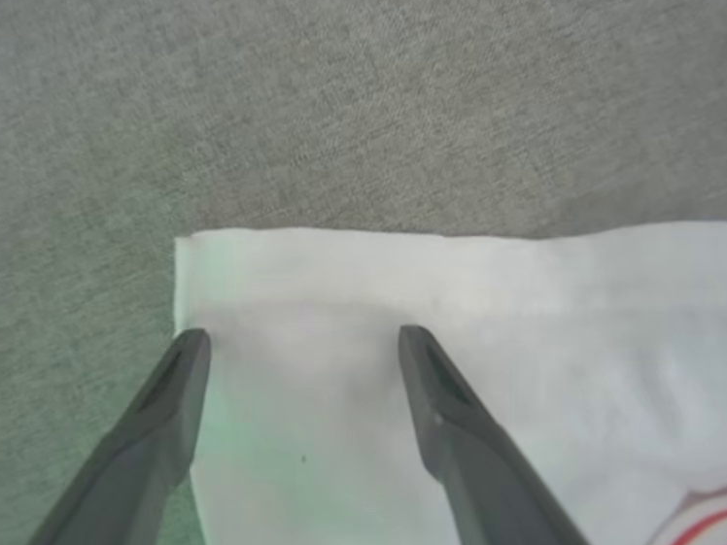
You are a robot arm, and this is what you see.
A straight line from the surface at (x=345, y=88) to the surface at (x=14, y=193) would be 8.9 centimeters long.
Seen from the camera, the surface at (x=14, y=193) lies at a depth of 11.2 centimeters.
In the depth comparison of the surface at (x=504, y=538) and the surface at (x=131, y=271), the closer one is the surface at (x=504, y=538).
